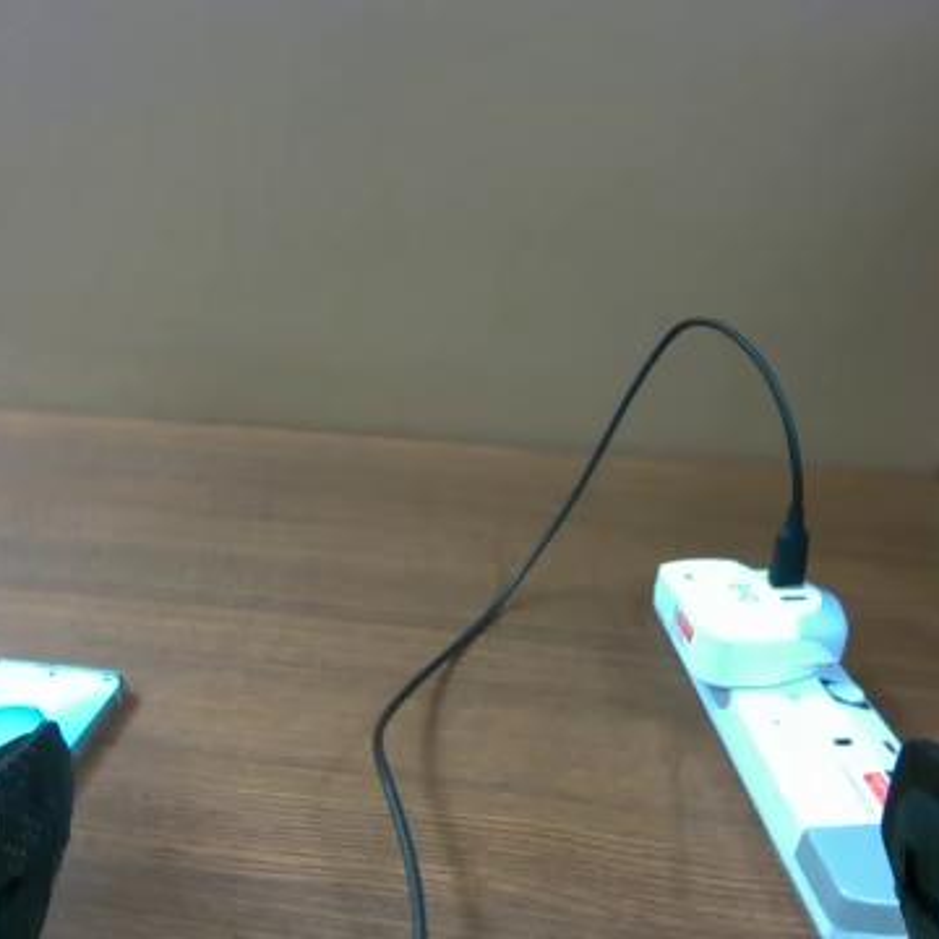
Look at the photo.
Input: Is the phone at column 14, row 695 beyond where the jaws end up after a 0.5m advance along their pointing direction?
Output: Nope
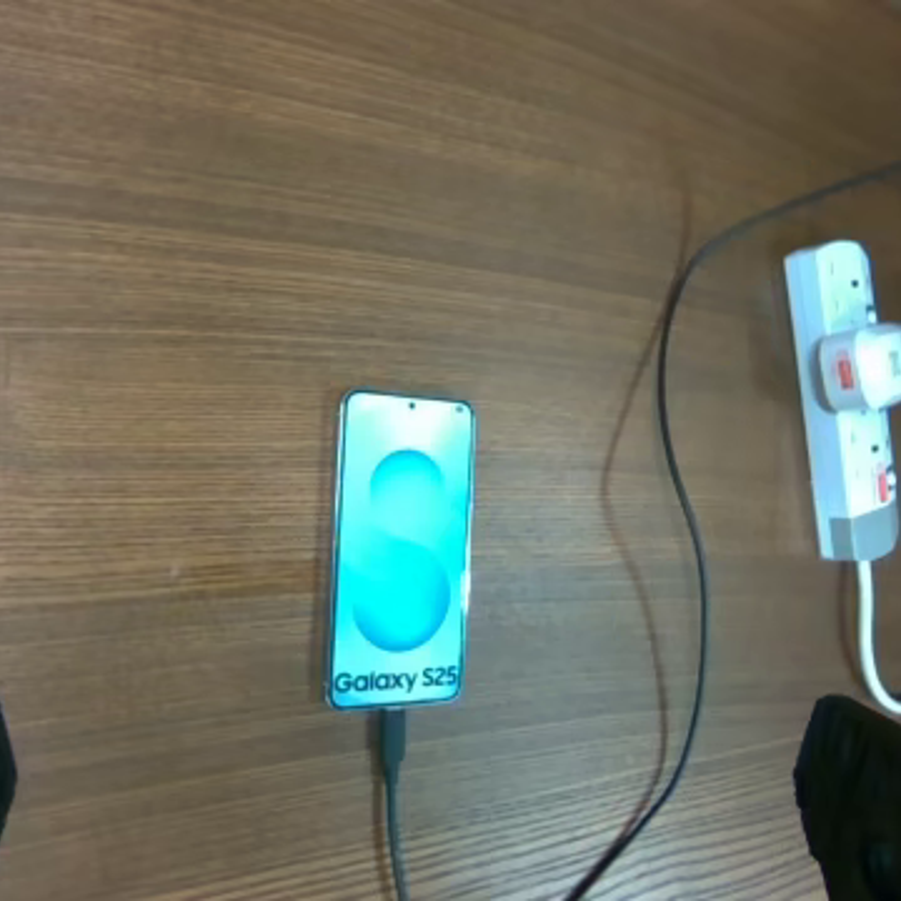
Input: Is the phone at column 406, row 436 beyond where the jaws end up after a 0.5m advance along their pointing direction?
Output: Nope
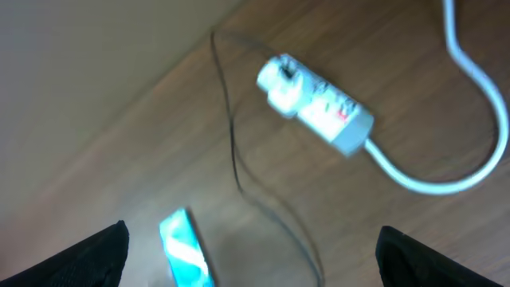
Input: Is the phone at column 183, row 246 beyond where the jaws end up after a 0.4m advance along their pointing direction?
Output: Nope
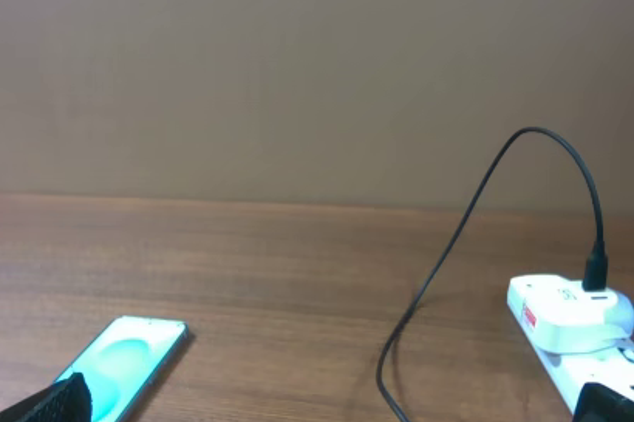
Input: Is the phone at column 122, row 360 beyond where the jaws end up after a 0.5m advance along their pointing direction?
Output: Nope
